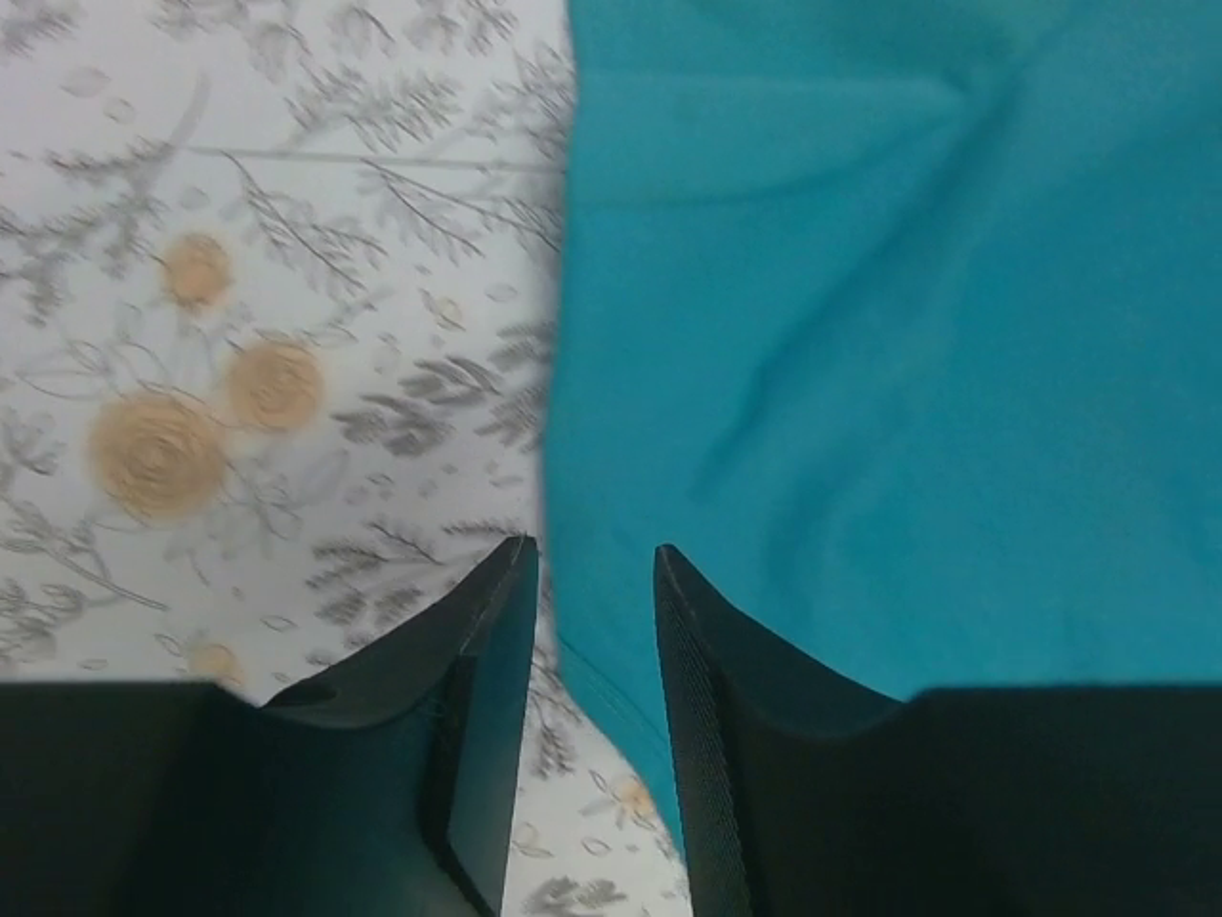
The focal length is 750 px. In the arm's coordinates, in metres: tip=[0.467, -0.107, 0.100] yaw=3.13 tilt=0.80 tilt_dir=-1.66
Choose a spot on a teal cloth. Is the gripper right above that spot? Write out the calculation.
Teal cloth: pixel (888, 362)
Spot straight below the gripper: (573, 502)
Error right in the picture ≈ 0.097 m
Error up in the picture ≈ 0.043 m
Picture right, in the arm's axes = (cos(yaw), sin(yaw)) = (cos(3.13), sin(3.13)) = (-1.000, 0.012)
Picture up, in the arm's axes = (-sin(yaw), cos(yaw)) = (-0.012, -1.000)
Move = error right * picture right + error up * picture up = 0.097 * (-1.000, 0.012) + 0.043 * (-0.012, -1.000) = (-0.098, -0.042) m
New position = tip + move = (0.467, -0.107) + (-0.098, -0.042) = (0.369, -0.149) m
Distance to move = sqrt((-0.098)^2 + (-0.042)^2) = 0.107 m
Lined up (within 0.02 m)? 0.107 >= 0.02, so no
